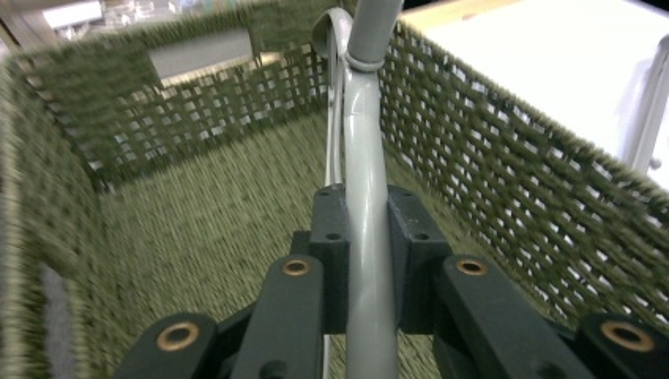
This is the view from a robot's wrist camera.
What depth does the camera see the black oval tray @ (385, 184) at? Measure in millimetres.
Not in frame.
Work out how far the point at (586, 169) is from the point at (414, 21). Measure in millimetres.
431 mm.
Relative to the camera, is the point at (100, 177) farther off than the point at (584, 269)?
Yep.
